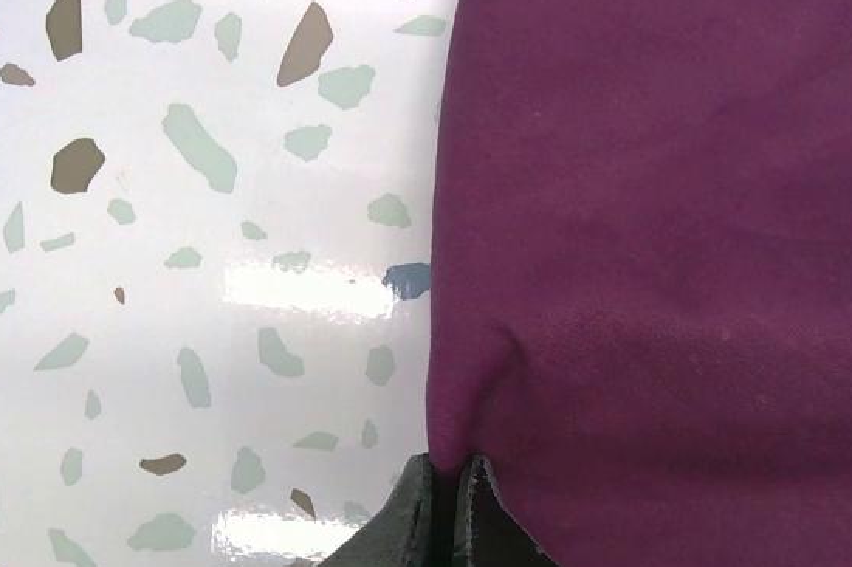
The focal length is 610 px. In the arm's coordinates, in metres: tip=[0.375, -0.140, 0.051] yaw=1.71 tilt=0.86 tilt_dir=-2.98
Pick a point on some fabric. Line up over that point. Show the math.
Fabric: at (704, 343)
Spot straight below the gripper: (462, 450)
Error right in the picture: about 0.067 m
Error up in the picture: about 0.032 m
Picture right, in the arm's axes = (cos(yaw), sin(yaw)) = (cos(1.71), sin(1.71)) = (-0.139, 0.990)
Picture up, in the arm's axes = (-sin(yaw), cos(yaw)) = (-0.990, -0.139)
Move = error right * picture right + error up * picture up = 0.067 * (-0.139, 0.990) + 0.032 * (-0.990, -0.139) = (-0.041, 0.062) m
New position = tip + move = (0.375, -0.140) + (-0.041, 0.062) = (0.334, -0.078) m
Length of the move = sqrt((-0.041)^2 + 0.062^2) = 0.074 m
Already lined up (within 0.02 m)? 0.074 >= 0.02, so no
